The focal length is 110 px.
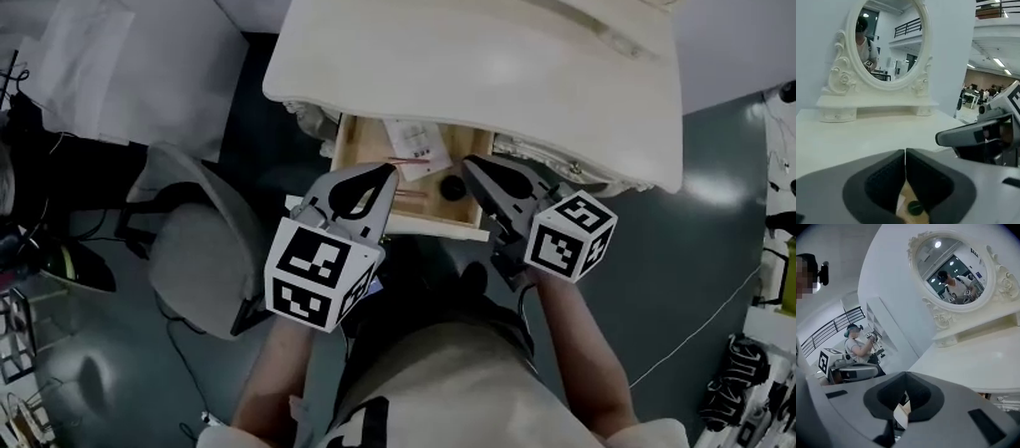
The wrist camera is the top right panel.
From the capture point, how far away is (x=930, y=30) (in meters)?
0.614

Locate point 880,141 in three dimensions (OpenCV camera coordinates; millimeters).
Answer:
(-107, 119, 429)

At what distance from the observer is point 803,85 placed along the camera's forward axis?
1.398ft

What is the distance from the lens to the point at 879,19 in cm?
47.4

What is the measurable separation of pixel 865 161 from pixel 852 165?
0.011m

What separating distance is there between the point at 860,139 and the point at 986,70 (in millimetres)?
5842

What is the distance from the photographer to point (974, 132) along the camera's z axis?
6.30 inches

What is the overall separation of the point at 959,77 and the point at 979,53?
157.56 inches

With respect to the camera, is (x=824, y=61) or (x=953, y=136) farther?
(x=824, y=61)

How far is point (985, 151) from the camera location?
17.3 centimetres

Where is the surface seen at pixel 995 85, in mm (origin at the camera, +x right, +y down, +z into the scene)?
(4190, -1113, 4310)

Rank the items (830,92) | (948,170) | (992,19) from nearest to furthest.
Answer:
1. (948,170)
2. (830,92)
3. (992,19)

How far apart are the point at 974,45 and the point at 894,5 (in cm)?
427.7

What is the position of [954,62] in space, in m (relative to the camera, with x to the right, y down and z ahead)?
(0.443, -0.453, 0.911)

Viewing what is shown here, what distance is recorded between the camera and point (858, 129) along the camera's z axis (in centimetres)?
46.7

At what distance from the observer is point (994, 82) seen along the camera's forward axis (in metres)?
4.320

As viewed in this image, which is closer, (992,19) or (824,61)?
(824,61)

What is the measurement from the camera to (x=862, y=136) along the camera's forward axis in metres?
0.426

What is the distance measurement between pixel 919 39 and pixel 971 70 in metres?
5.495

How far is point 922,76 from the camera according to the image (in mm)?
753

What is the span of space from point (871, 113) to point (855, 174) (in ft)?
1.955

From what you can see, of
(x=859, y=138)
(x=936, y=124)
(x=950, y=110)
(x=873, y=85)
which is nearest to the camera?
(x=859, y=138)
